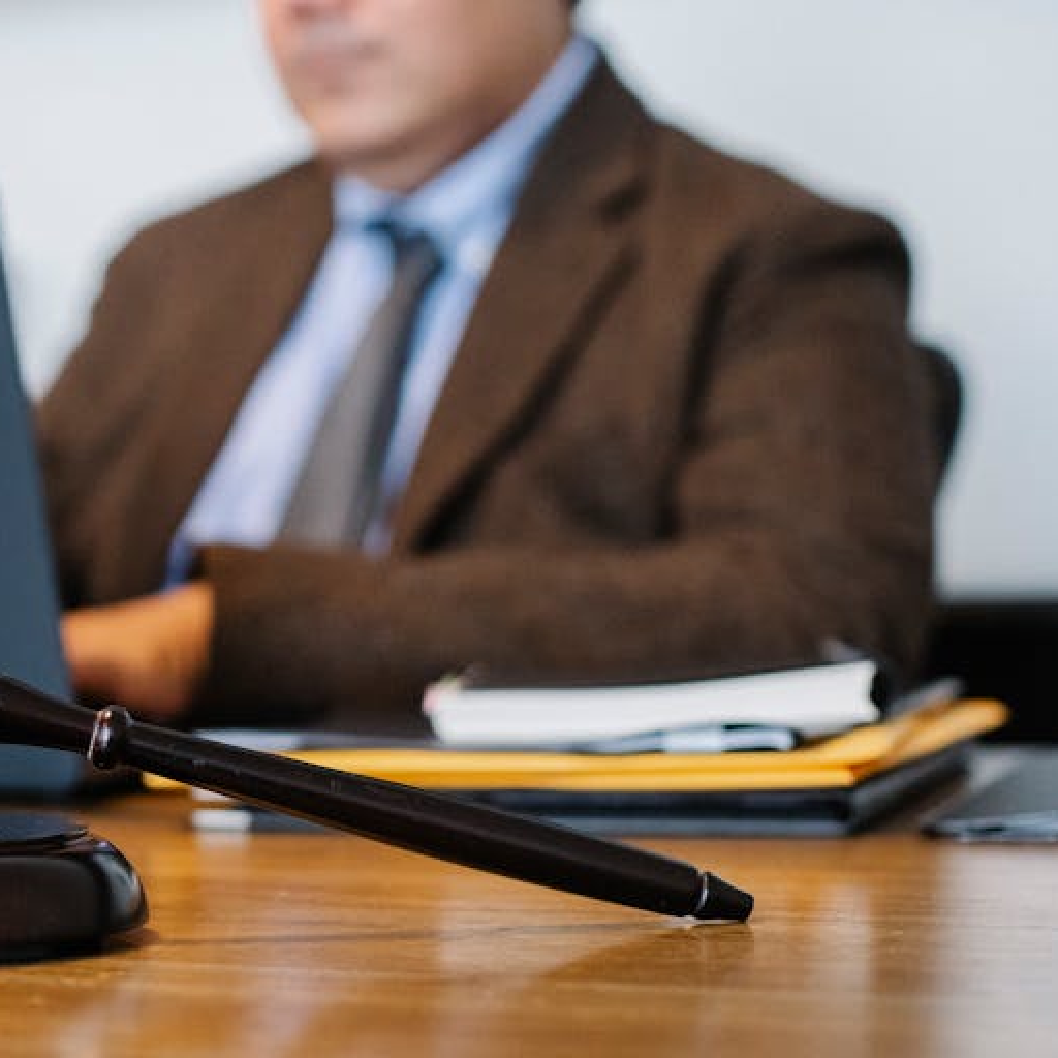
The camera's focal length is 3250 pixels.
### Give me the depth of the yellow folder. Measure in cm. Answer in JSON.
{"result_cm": 114}

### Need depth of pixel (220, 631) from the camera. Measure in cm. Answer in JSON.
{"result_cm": 145}

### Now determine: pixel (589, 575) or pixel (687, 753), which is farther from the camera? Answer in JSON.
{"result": "pixel (589, 575)"}

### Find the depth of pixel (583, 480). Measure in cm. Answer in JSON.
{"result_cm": 170}

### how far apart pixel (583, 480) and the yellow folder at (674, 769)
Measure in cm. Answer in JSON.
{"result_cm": 57}

